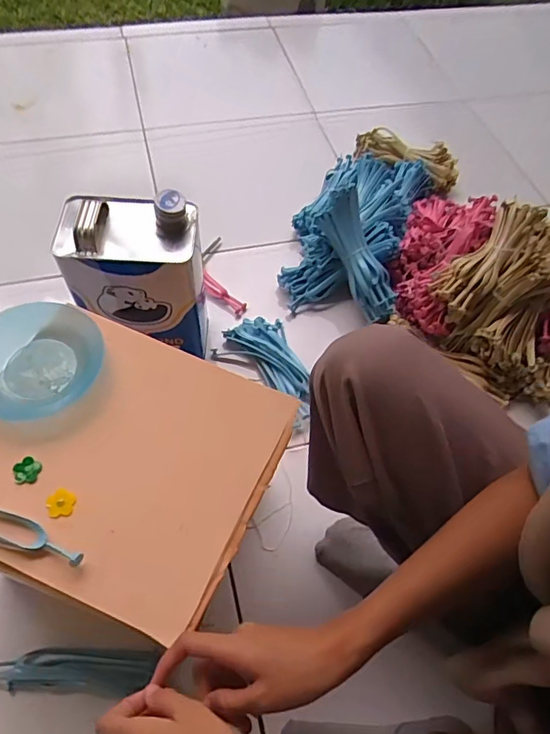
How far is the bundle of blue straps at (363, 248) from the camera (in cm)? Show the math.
Edge pixels: (420, 163), (292, 314)
True size ≈ 35.8 cm
Apparent size = √((420 − 292)² + (314 − 163)²) = 198 px
Focal length ≈ 500 px
Distance from the camera = focal length × true size / apparent size = 500 × 35.8 / 198 = 90.4 cm
